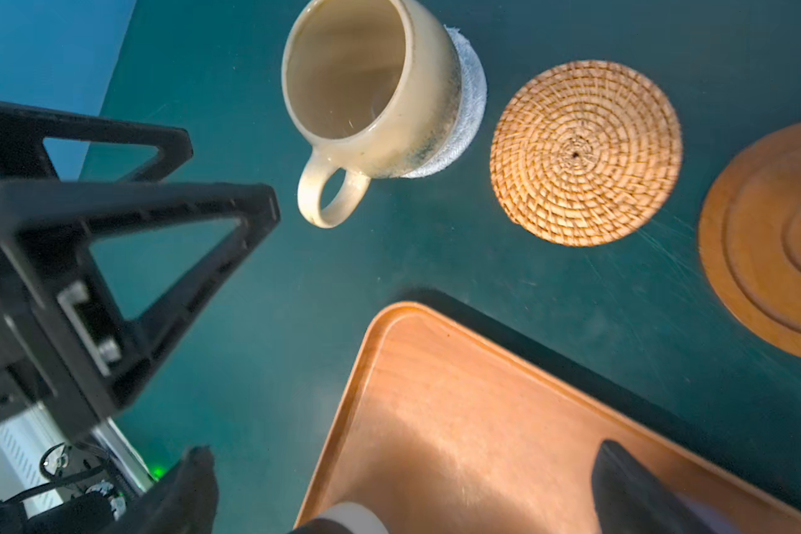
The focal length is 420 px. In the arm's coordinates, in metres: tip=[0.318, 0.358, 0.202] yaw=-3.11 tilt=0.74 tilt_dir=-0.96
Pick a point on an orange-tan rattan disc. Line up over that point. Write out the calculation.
Orange-tan rattan disc: at (586, 152)
Going straight down, the gripper lands at: (523, 357)
Offset right in the picture ≈ 0.042 m
Offset up in the picture ≈ 0.115 m
Picture right, in the arm's axes = (cos(yaw), sin(yaw)) = (cos(-3.11), sin(-3.11)) = (-1.000, -0.032)
Picture up, in the arm's axes = (-sin(yaw), cos(yaw)) = (0.032, -1.000)
Move = offset right × picture right + offset up × picture up = 0.042 × (-1.000, -0.032) + 0.115 × (0.032, -1.000) = (-0.038, -0.116) m
Target = tip + move = (0.318, 0.358) + (-0.038, -0.116) = (0.280, 0.242) m
Length of the move = √((-0.038)² + (-0.116)²) = 0.122 m
Lined up before the move (within 0.02 m)? 0.122 ≥ 0.02, so no
